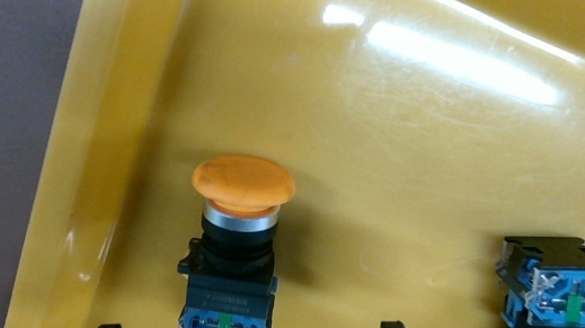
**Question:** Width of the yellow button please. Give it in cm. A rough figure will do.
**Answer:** 4

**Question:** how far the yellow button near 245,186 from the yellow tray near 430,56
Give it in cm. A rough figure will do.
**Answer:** 9

